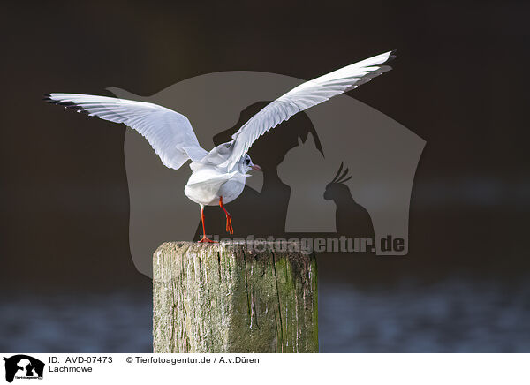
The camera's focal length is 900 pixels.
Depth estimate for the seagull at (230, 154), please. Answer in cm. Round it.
The seagull at (230, 154) sits about 197 centimeters away.
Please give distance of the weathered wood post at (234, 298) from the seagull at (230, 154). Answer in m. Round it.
They're about 0.41 meters apart.
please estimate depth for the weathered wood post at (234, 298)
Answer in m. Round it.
1.66 meters from the camera.
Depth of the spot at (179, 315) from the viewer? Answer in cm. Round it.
About 170 centimeters.
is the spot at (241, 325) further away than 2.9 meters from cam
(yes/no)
no
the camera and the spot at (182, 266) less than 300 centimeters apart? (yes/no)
yes
